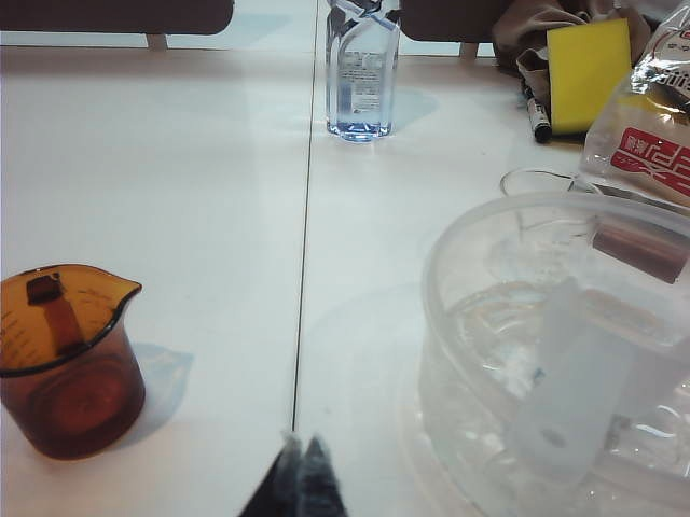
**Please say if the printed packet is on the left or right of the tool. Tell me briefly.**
Right for the printed packet.

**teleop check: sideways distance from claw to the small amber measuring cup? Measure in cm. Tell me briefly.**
For the small amber measuring cup: 9.0 centimeters to the left.

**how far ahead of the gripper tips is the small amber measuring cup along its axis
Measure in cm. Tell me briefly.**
6.1 centimeters or so.

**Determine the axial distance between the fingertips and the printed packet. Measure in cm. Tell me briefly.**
Close to 27.4 centimeters.

